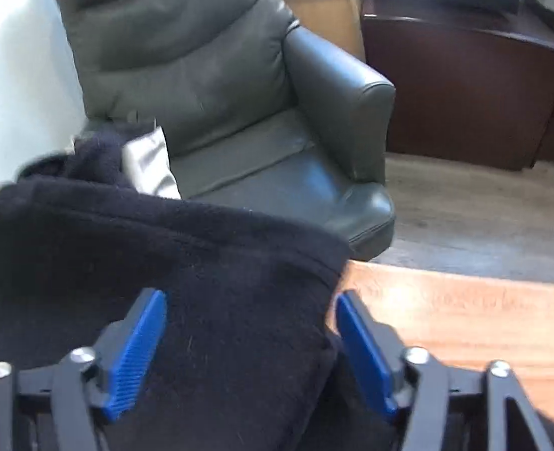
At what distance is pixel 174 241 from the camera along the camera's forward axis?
6.26 inches

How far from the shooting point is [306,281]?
6.06 inches

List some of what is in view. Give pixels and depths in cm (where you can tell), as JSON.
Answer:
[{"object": "plain black fleece garment", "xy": [170, 271], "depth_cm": 15.6}, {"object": "grey-green leather armchair", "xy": [180, 35], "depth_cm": 62.8}, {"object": "orange-brown wood-grain bench", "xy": [512, 322]}]

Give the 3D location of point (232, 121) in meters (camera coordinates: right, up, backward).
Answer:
(-0.109, 0.260, -0.743)

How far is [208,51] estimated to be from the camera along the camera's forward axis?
0.663 meters

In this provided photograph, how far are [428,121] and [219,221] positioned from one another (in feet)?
3.298

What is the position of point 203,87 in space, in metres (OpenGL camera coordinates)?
(-0.175, 0.336, -0.685)

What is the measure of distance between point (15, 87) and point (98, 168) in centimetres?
84.4

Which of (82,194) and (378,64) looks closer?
(82,194)

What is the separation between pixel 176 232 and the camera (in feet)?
0.526

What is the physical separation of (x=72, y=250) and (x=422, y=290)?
0.706ft

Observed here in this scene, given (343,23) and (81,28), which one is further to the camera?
(343,23)

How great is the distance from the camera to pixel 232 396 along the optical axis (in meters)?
0.127

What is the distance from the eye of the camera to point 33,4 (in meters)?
0.538

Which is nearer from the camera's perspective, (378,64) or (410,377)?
(410,377)

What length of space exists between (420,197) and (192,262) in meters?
0.957

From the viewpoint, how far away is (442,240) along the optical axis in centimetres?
85.0

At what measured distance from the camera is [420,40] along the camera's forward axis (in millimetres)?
712
